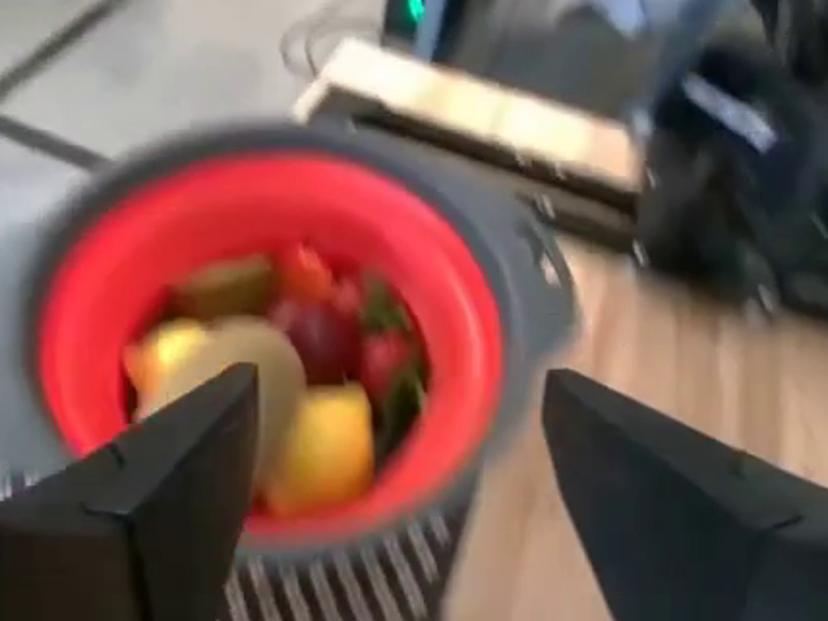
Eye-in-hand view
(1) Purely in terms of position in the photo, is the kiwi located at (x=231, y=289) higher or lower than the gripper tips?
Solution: Higher.
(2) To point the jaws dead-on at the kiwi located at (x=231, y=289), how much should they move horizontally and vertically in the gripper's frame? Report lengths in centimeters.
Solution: Left by 6 cm; down by 4 cm.
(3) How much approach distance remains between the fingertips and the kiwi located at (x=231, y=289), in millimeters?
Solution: Around 176 mm.
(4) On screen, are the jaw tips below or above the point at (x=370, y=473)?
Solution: Above.
